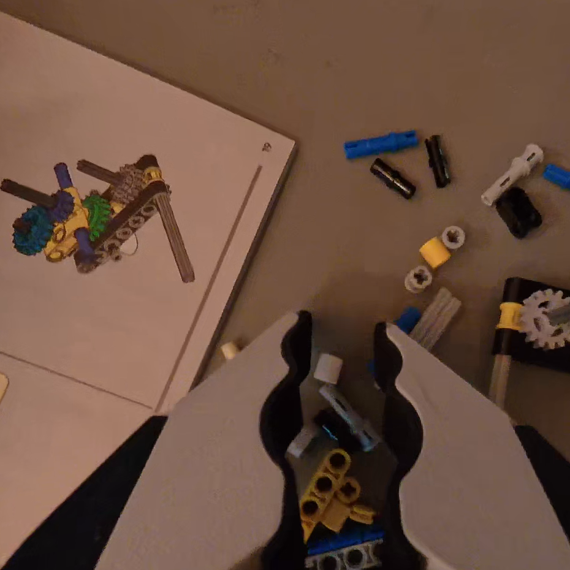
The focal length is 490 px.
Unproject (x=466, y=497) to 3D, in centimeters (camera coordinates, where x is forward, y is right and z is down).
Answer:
(7.1, 2.9, 3.4)

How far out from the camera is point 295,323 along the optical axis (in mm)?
128

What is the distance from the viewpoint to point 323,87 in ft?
0.584

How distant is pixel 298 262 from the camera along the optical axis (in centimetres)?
16.4

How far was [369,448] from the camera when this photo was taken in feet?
0.461

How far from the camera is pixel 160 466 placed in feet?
0.276

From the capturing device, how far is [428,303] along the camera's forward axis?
158mm

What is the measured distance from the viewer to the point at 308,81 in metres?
0.179

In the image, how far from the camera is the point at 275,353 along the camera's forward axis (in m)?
0.115

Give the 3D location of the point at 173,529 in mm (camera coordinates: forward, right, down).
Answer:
(71, -16, 37)

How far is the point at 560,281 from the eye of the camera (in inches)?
6.25
